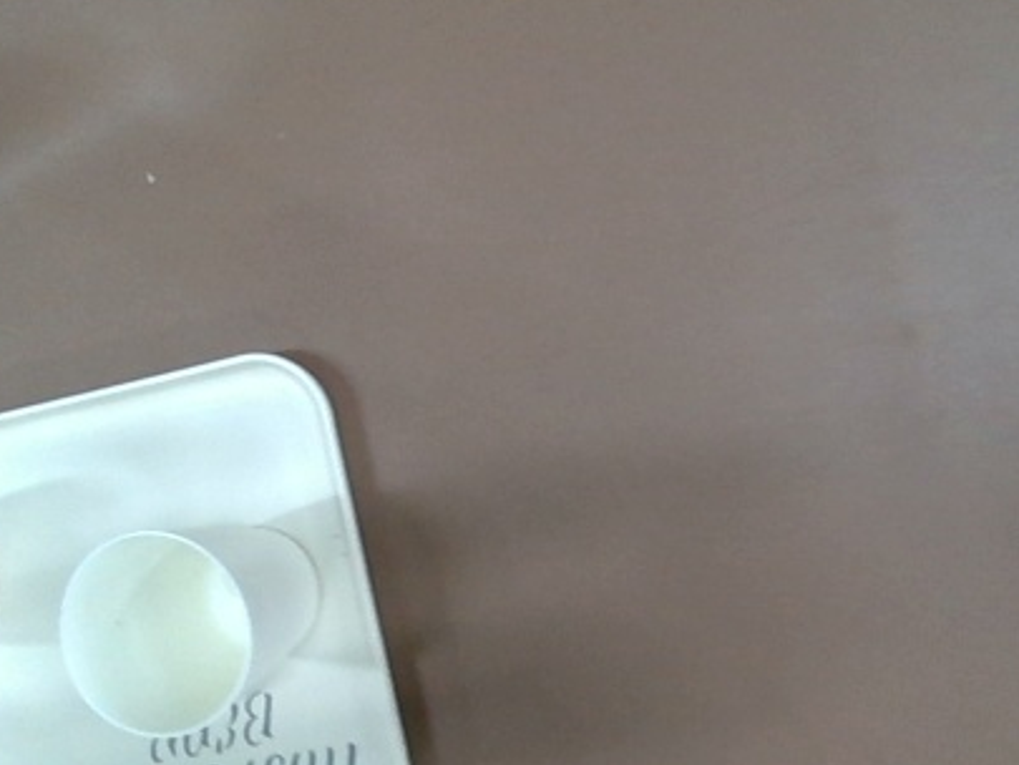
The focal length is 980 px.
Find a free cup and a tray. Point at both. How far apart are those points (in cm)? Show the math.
Free cup: at (167, 622), depth ≈ 40.2 cm
Tray: at (343, 595), depth ≈ 42.5 cm
Gap across the image ≈ 6.8 cm
Depth gap = 42.5 - 40.2 = 2.3 cm
Distance = sqrt(gap across the image^2 + depth gap^2) = sqrt(6.8^2 + 2.3^2) = 7.2 cm
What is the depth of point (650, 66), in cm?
39.9
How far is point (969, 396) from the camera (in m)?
0.388
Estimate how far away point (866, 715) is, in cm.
40.0
